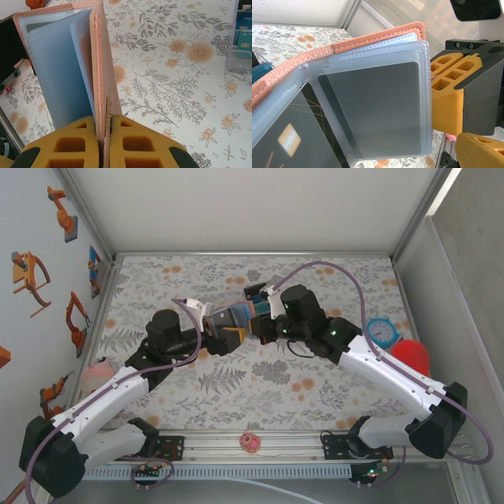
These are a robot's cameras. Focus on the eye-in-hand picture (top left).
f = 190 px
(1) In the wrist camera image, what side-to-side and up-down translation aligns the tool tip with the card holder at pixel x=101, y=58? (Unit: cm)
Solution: Left: 0.1 centimetres and up: 3.8 centimetres
